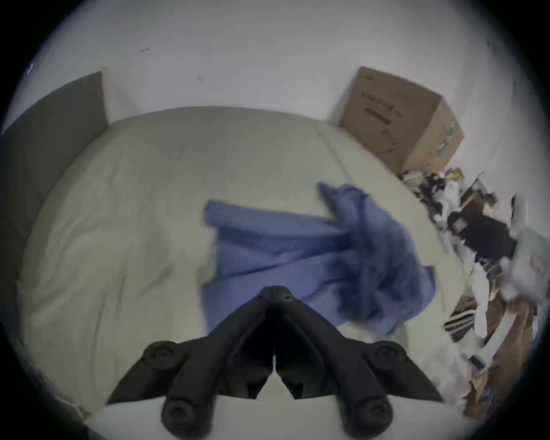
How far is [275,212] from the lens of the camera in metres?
0.295

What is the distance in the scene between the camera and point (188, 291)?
0.593ft

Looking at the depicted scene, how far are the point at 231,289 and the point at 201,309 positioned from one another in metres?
0.048

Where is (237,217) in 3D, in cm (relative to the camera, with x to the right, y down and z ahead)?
(-6.2, -0.5, 26.8)

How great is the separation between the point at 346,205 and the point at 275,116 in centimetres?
66.6

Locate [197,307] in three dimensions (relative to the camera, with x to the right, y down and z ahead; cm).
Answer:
(-9.7, 11.0, 17.1)

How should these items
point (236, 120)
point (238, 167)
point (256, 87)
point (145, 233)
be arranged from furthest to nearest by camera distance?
point (256, 87), point (236, 120), point (238, 167), point (145, 233)

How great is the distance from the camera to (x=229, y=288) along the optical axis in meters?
0.192

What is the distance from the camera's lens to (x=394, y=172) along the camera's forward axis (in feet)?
2.126

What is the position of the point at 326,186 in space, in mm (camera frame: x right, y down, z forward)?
(127, -83, 388)

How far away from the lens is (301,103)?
2.696 ft

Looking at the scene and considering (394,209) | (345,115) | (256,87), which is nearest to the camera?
(394,209)

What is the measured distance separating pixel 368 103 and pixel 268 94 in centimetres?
58.8

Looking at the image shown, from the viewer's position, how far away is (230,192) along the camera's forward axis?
1.020 feet

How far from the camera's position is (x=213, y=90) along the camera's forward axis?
649mm

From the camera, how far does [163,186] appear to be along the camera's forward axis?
283 mm

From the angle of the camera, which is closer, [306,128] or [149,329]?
[149,329]

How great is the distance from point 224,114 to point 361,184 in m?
0.652

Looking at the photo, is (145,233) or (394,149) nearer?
(145,233)

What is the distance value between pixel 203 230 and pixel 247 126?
49.4 cm

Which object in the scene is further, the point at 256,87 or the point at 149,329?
the point at 256,87

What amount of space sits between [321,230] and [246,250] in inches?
5.18

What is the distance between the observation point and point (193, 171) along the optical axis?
0.329 meters
